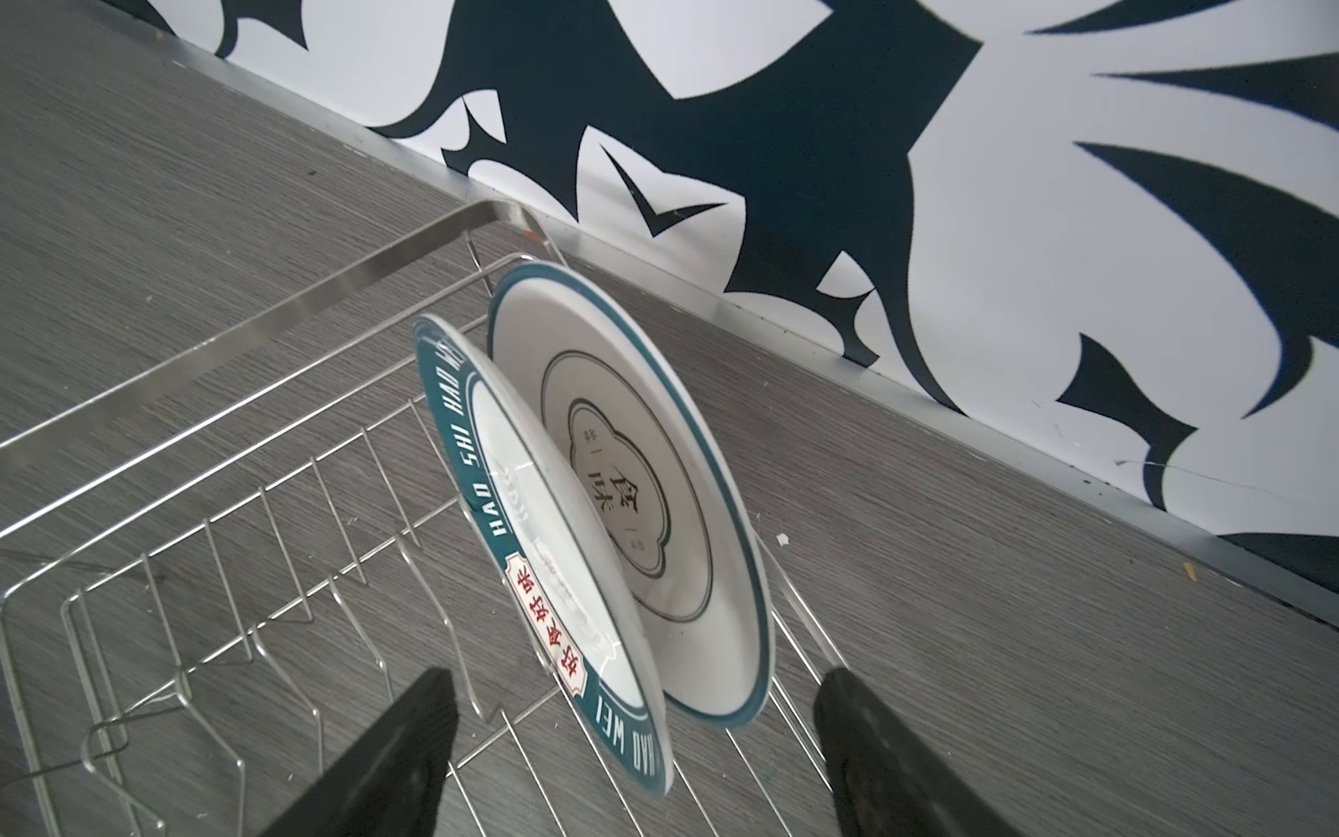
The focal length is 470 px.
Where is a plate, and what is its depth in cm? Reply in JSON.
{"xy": [583, 364], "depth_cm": 15.9}
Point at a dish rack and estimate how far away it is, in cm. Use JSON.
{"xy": [206, 660], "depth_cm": 24.9}
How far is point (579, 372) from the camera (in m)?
0.164
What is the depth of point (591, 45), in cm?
24.5
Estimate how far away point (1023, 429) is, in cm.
33.1
